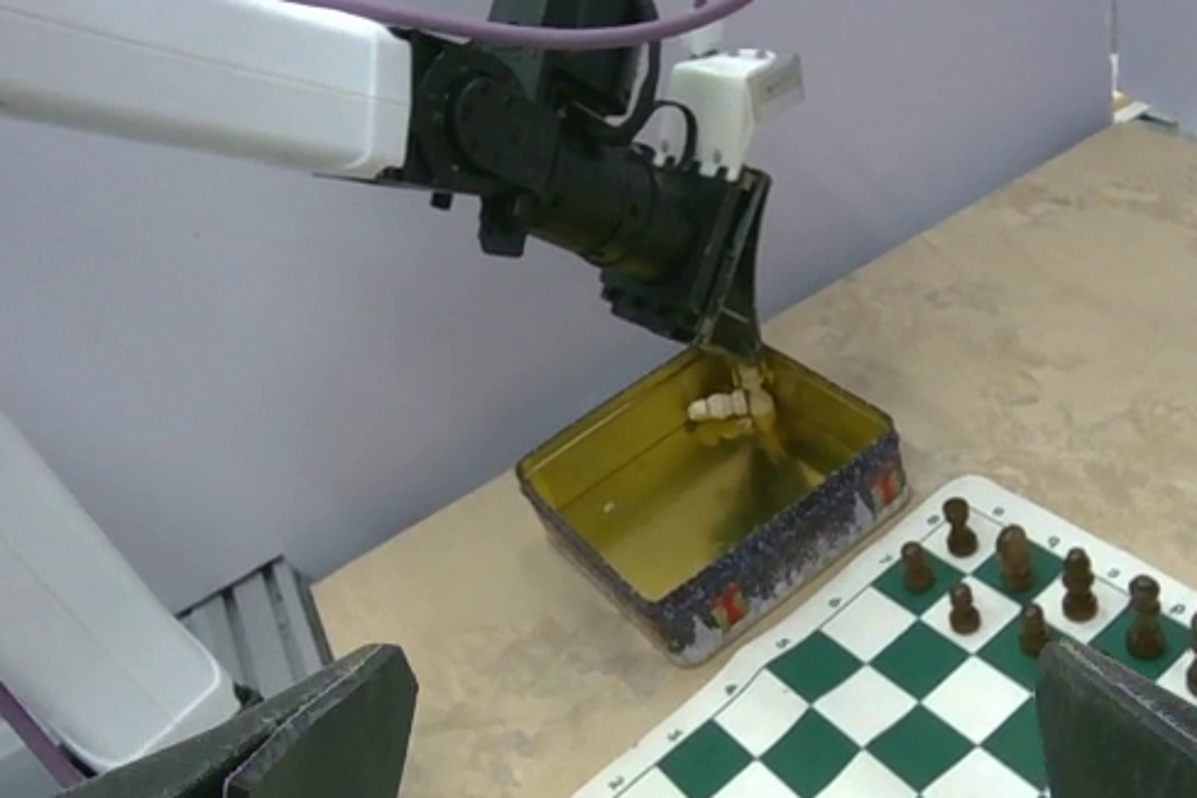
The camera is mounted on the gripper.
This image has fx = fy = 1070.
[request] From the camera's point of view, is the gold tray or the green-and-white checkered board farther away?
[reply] the gold tray
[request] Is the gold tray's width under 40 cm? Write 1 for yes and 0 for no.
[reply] 1
